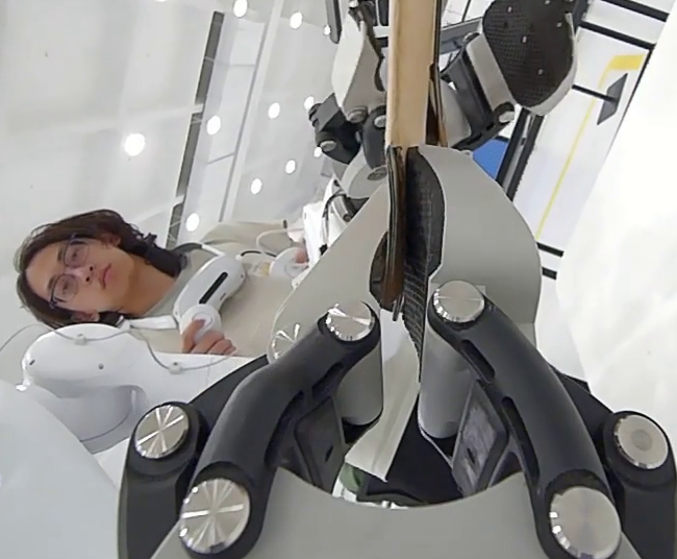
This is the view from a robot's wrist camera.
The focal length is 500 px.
- If you stretched a string from pixel (372, 96) straight to pixel (567, 479), how long would it be?
- Close to 18.7 cm.
- Determine whether pixel (406, 31) or pixel (676, 159) is closer to the camera.
- I'd say pixel (406, 31).
- Pixel (69, 120) is how far from pixel (676, 159)?
- Around 436.3 cm.
- Distance of pixel (406, 31) relative to pixel (621, 466)?
- It's about 9.7 cm.
- Between pixel (567, 479) and pixel (69, 120), how much farther out is the latter?
- Pixel (69, 120) is farther by 387.1 cm.
